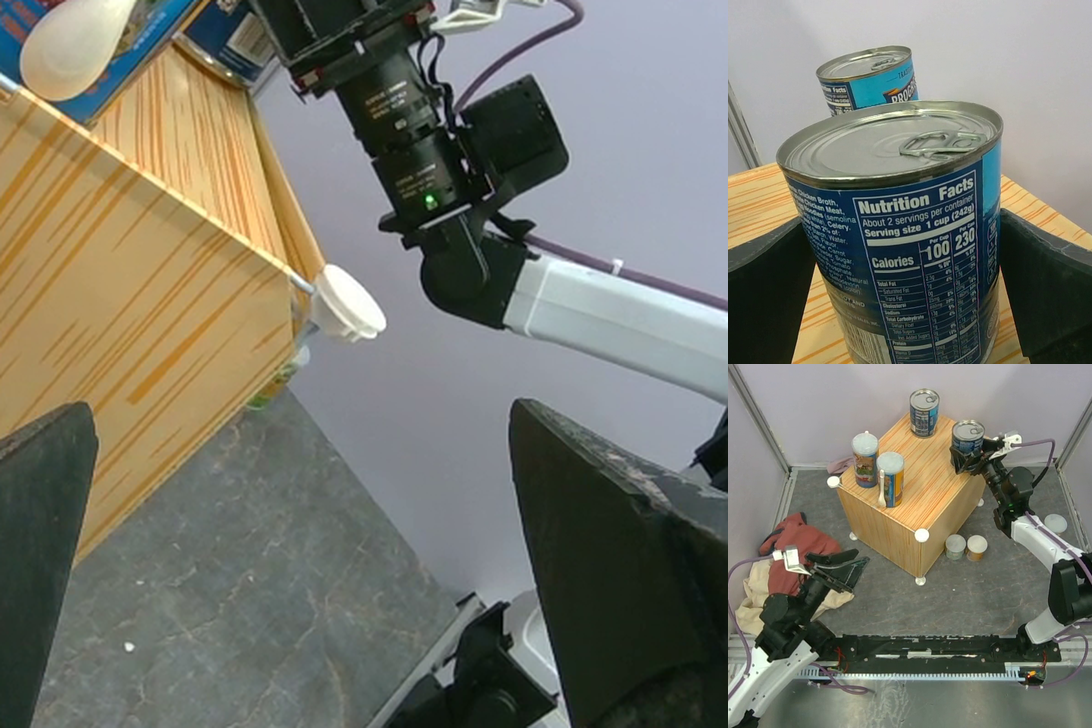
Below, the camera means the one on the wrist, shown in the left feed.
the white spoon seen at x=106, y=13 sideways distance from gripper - left: 2.4 in
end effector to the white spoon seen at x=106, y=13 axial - 5.4 in
